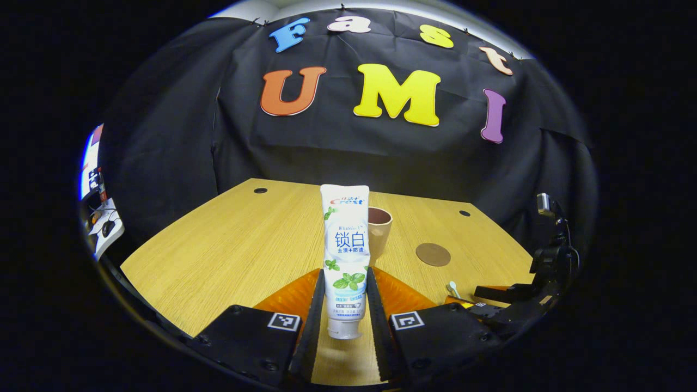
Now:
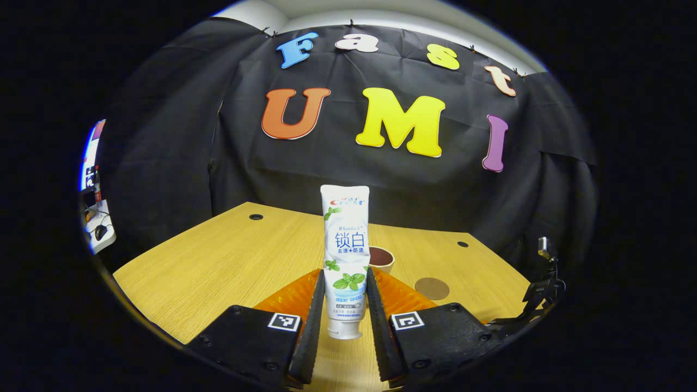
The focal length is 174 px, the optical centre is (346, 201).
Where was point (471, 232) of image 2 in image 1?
[473, 201]
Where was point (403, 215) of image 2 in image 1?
[404, 183]
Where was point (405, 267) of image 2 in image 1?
[407, 231]
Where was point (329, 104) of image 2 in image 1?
[325, 81]
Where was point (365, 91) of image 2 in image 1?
[360, 67]
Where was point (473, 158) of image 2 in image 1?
[471, 128]
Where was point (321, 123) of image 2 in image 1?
[319, 98]
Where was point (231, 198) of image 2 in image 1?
[235, 175]
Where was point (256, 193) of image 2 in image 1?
[259, 167]
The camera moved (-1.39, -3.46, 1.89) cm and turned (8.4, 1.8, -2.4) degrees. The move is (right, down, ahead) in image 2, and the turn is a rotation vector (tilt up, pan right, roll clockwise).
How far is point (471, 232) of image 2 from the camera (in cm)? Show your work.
In image 1: (473, 201)
Lens distortion: too large to triangulate
Depth by eye ≈ 66.2 cm
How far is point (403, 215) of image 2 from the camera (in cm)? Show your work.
In image 1: (404, 183)
Lens distortion: small
Without the rotation = (404, 183) rotated by (-8.4, -1.8, 2.4) degrees = (398, 211)
Parallax in x = 398 − 403 = -5 px, too small to triangulate
Depth by eye ≈ 65.5 cm
